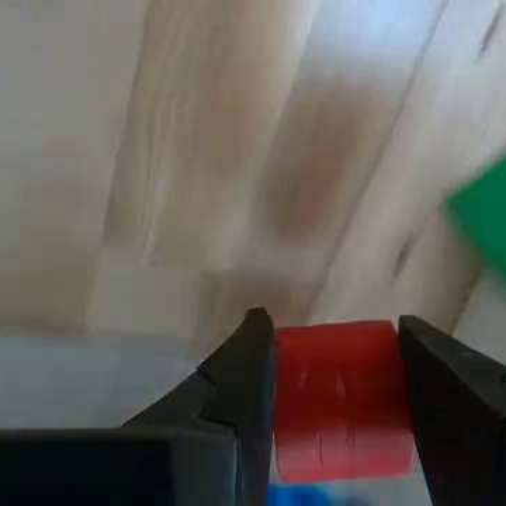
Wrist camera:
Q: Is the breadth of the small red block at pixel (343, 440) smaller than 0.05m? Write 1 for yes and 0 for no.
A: 1
